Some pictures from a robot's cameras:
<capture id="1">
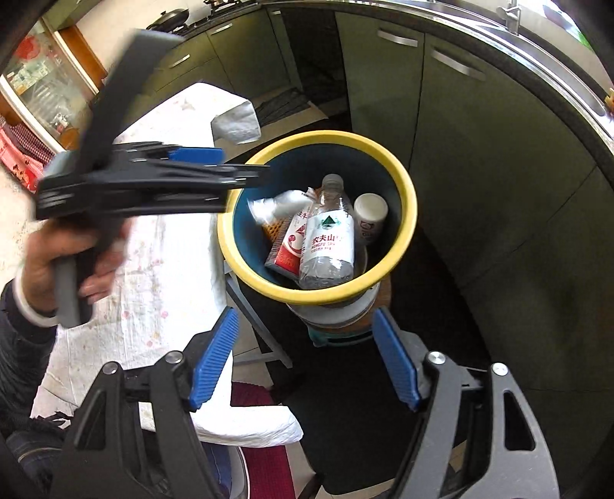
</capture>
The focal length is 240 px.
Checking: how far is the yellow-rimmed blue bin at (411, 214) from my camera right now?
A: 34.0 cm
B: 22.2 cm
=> B
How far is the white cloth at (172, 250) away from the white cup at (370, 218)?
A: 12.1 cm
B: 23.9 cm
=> B
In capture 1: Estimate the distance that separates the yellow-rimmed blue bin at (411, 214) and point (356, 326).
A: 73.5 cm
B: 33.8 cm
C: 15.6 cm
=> B
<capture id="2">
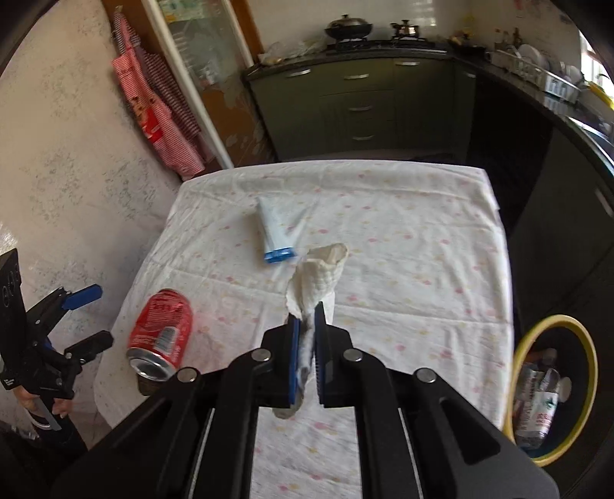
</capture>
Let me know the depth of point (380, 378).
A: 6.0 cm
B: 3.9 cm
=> A
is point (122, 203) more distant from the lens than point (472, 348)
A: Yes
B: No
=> A
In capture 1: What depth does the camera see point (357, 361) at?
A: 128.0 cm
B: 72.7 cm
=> B
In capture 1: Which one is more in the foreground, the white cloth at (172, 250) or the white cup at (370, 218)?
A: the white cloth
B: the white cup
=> A
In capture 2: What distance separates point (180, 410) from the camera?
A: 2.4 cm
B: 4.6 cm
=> B
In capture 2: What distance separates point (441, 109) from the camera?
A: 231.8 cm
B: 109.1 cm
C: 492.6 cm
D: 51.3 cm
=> B
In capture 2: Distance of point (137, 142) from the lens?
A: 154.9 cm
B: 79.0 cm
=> B
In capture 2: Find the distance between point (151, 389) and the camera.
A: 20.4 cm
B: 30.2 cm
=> A
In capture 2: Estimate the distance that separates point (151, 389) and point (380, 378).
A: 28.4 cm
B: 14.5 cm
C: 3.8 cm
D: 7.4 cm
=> A
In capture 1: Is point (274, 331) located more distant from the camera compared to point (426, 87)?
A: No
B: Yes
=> B
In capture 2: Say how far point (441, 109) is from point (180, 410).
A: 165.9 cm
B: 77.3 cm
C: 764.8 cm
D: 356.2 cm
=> A
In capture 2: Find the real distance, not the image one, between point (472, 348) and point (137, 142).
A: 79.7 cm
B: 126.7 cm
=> B
